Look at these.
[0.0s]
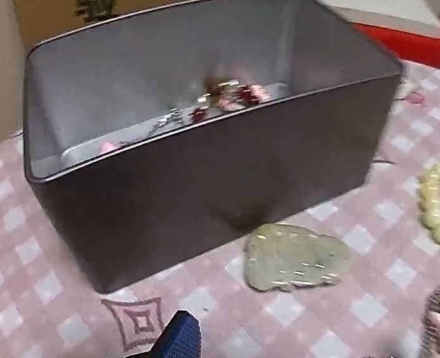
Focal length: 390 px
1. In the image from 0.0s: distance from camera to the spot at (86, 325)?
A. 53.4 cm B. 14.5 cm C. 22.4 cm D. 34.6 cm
B.
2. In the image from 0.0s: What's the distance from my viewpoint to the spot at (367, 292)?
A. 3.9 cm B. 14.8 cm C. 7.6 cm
B.
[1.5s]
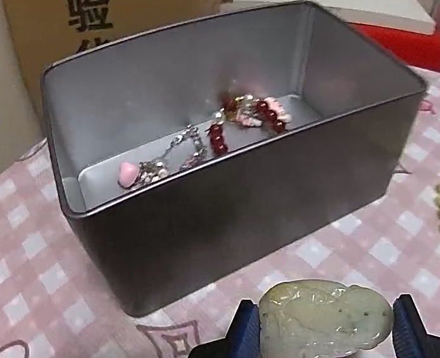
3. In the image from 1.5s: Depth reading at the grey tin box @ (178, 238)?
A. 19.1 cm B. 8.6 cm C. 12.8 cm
C.
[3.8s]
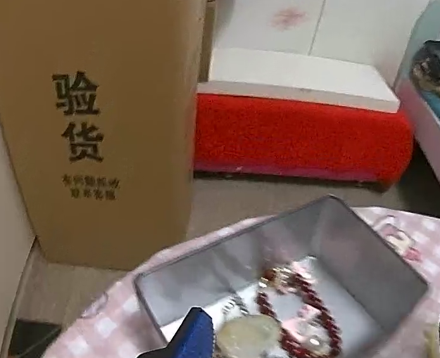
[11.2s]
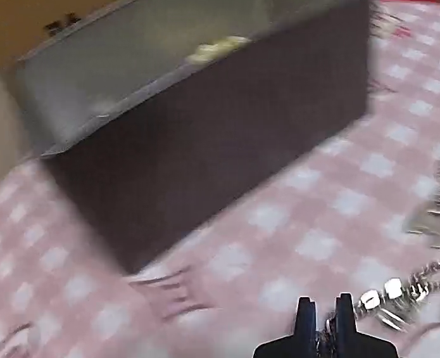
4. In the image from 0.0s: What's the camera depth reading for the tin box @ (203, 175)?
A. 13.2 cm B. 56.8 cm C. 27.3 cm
A.
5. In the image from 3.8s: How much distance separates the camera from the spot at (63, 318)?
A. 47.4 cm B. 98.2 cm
B.
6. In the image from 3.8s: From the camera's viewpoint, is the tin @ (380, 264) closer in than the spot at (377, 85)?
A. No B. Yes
B.
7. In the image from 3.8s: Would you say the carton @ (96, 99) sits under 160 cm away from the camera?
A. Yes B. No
A.
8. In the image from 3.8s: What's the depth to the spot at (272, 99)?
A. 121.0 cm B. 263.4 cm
A.
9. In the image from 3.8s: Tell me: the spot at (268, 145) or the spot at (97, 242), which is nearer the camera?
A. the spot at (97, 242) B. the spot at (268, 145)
A.
